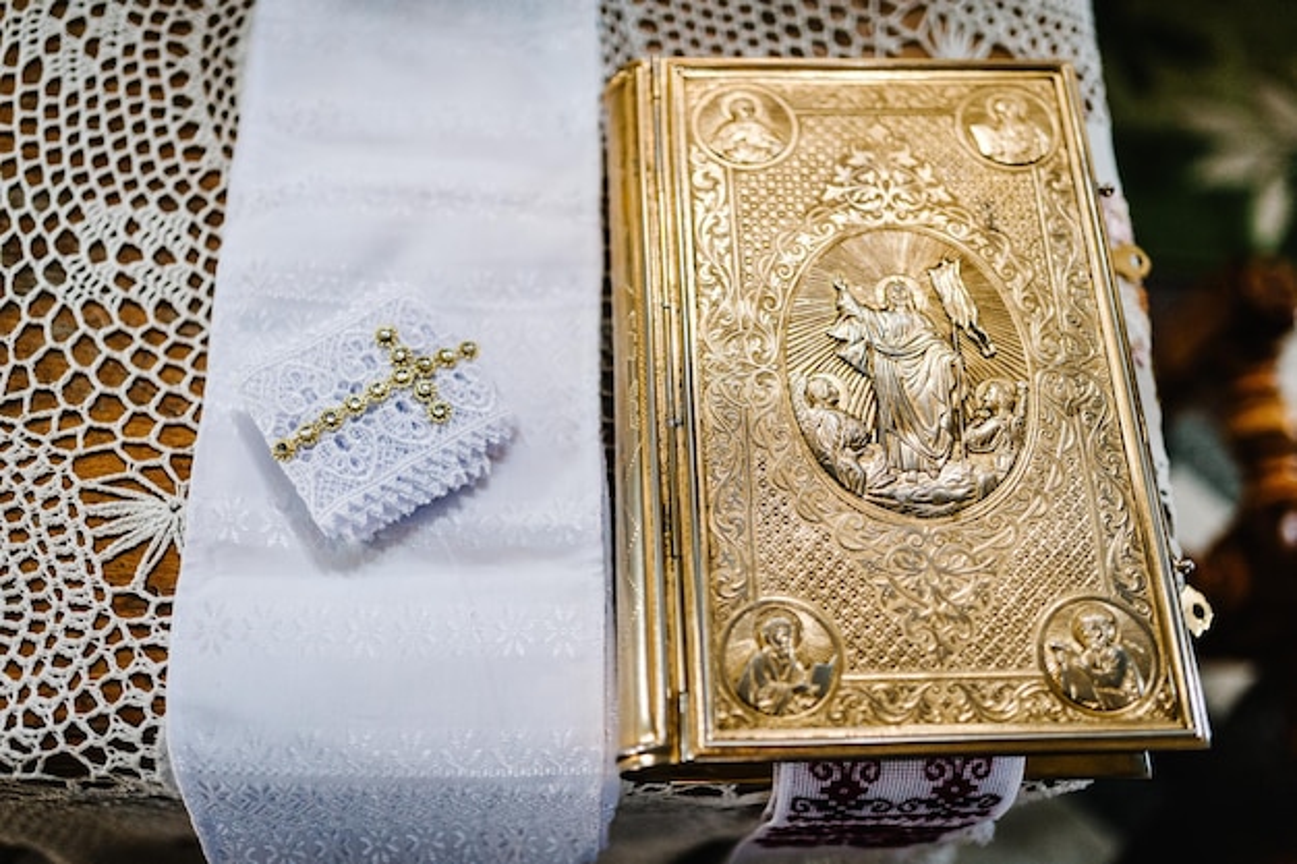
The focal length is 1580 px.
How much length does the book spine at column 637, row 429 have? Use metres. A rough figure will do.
0.30 metres
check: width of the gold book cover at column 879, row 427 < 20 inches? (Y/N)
Y
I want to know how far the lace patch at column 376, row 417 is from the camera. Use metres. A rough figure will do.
0.68 metres
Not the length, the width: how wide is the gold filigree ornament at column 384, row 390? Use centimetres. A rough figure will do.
5 centimetres
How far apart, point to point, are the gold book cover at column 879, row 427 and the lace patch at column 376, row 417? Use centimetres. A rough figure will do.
22 centimetres
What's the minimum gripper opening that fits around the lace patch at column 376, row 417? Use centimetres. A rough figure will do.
10 centimetres
